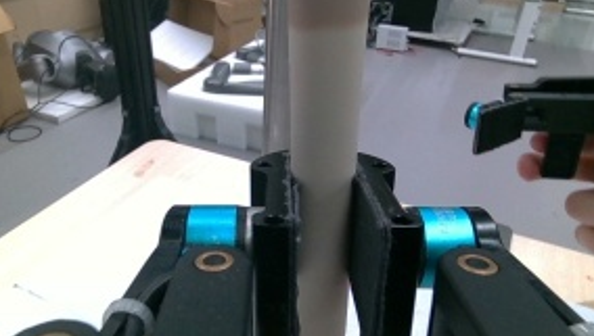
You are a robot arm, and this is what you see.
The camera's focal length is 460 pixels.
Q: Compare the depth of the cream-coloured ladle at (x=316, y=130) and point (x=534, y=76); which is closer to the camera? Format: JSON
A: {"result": "cream-coloured ladle at (x=316, y=130)"}
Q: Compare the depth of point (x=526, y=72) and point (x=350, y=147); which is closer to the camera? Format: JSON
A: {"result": "point (x=350, y=147)"}
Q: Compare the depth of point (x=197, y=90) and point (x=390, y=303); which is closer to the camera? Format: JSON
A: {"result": "point (x=390, y=303)"}
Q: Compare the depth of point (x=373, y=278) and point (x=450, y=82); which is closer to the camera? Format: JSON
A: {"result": "point (x=373, y=278)"}
